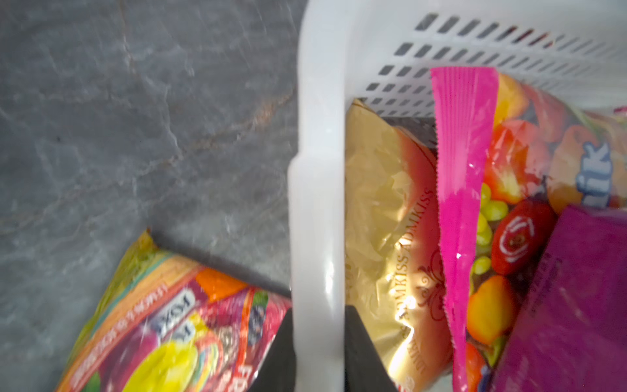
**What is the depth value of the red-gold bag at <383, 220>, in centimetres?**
Roughly 11.5 cm from the viewpoint.

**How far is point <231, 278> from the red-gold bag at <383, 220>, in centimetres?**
~11.3 cm

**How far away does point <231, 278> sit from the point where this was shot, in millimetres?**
Depth: 157 mm.

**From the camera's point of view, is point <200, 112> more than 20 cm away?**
No

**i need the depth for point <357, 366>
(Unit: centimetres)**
Approximately 6.2 cm.

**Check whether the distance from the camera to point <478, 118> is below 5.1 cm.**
No

